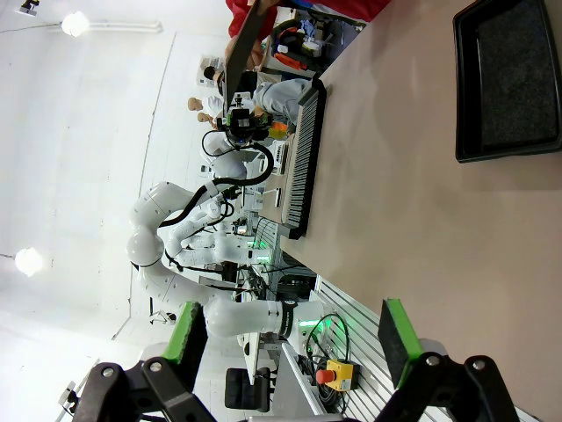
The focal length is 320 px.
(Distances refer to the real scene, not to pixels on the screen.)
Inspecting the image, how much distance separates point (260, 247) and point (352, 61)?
6.668 ft

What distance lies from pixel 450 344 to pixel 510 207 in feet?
0.52

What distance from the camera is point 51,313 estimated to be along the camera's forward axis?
4.12 m

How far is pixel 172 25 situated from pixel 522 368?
5.81m

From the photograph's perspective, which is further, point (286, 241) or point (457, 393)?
point (286, 241)

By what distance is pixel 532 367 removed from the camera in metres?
0.18

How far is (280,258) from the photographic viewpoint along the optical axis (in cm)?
212.6

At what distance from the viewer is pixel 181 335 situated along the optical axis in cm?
11.3

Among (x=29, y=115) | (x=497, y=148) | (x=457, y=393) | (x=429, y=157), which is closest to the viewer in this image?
(x=457, y=393)

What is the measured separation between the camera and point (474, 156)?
0.873 feet

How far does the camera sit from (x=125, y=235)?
4.78 meters

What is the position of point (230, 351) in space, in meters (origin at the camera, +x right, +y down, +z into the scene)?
(-0.844, 2.127, 4.758)

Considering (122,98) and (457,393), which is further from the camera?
(122,98)

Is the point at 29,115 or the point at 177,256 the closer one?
the point at 177,256

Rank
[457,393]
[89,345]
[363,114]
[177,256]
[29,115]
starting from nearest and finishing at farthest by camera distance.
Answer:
[457,393] < [363,114] < [177,256] < [89,345] < [29,115]

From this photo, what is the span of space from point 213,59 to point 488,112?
206.14 inches

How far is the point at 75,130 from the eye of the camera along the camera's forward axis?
171.60 inches

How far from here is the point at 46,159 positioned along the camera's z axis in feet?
14.01

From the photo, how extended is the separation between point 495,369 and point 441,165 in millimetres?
330

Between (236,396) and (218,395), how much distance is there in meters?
0.76

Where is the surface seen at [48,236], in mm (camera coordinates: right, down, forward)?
(-4071, 306, 4428)

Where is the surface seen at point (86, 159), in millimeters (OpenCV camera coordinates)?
(-3253, -989, 4472)

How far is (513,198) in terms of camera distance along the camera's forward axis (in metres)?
0.24
